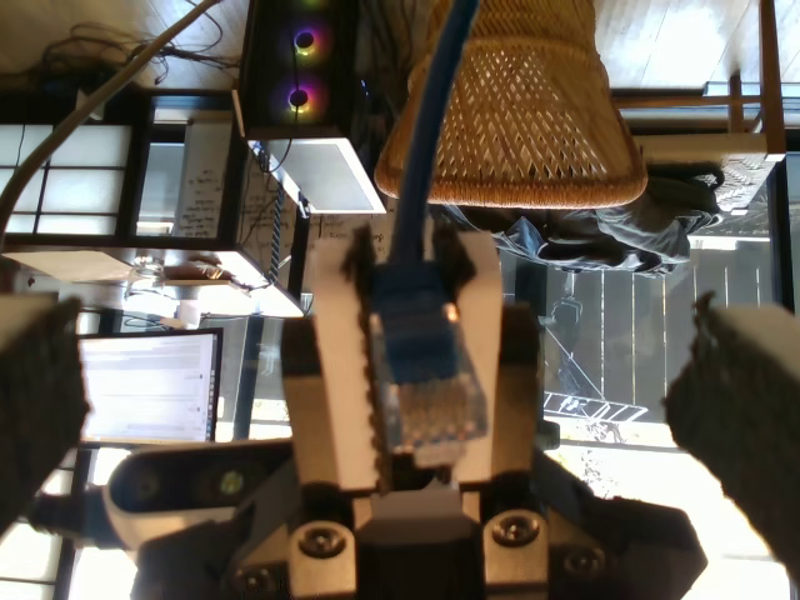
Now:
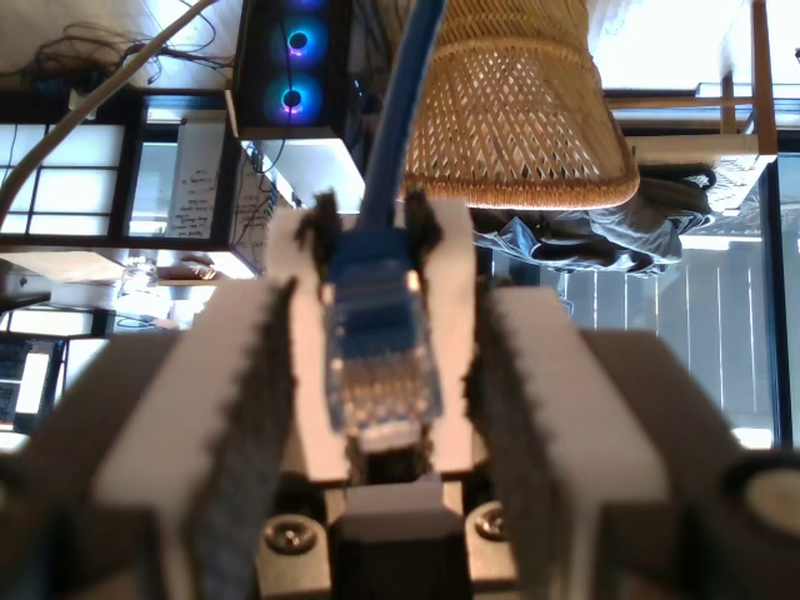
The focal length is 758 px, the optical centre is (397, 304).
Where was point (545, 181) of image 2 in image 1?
[553, 180]
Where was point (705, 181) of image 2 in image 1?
[713, 181]
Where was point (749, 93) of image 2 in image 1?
[757, 92]
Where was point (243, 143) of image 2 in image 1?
[249, 143]
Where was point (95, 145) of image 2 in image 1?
[103, 145]
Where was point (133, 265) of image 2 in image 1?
[140, 265]
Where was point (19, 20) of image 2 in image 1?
[27, 21]
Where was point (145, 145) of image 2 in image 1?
[152, 145]
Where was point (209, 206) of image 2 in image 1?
[216, 207]
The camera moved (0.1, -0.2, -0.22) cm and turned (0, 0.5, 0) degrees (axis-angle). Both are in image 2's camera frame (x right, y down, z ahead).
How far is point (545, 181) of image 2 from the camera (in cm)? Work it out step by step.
Same point in image 1: (553, 180)
Lens distortion: small
With the camera's turn undone = (553, 180) rotated by (0, -0.5, 0) degrees = (546, 180)
Parallax in x = 546 − 545 = 1 px, too small to triangulate
Depth by eye ≈ 129.2 cm
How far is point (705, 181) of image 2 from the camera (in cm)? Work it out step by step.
Same point in image 1: (713, 181)
Lens distortion: small
With the camera's turn undone = (713, 181) rotated by (0, -0.5, 0) degrees = (705, 181)
Parallax in x = 705 − 705 = 0 px, too small to triangulate
Depth by eye ≈ 182.3 cm
